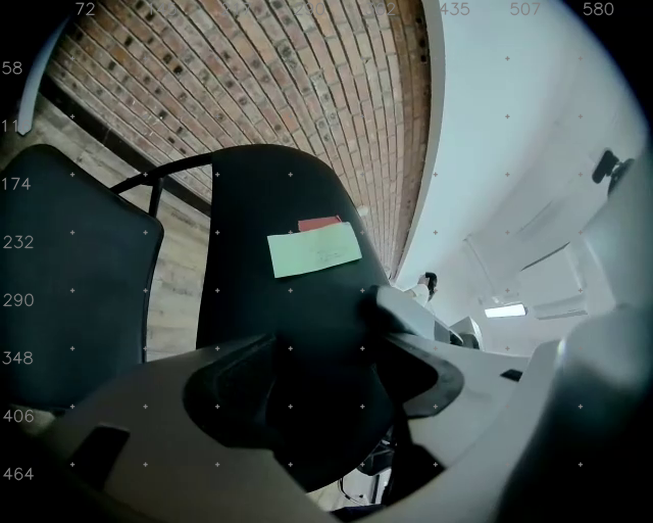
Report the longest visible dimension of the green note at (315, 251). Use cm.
Around 7 centimetres, longest side.
